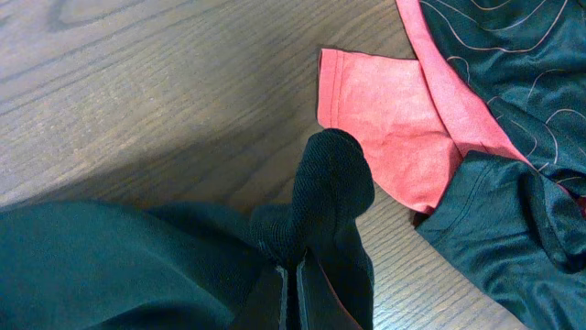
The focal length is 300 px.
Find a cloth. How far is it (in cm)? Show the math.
Position in the image: (505, 225)
Edge pixels: (485, 293), (564, 191)
Size in pixels = sqrt((564 - 485)^2 + (293 - 191)^2) = 129 px
Actual size ≈ 8.9 cm
Distance = focal length * actual size / size in pixels = 300 * 8.9 / 129 = 20.7 cm
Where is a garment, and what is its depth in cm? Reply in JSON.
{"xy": [104, 280], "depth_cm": 23.1}
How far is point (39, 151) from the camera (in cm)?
26.1
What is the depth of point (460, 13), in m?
0.236
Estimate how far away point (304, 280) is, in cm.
7.1
